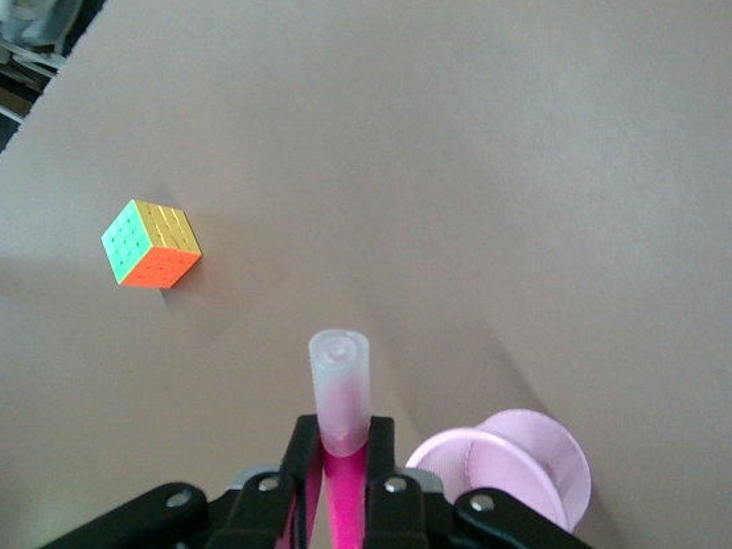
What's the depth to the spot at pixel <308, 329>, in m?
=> Approx. 0.441 m
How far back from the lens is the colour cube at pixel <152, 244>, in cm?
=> Approx. 47.0 cm
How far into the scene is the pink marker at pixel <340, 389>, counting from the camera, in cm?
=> Approx. 14.0 cm
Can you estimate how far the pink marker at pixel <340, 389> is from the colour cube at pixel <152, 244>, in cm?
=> Approx. 38.5 cm
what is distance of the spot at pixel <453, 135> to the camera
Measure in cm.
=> Approx. 38.4 cm
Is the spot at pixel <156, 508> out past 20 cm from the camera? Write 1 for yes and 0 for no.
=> 0
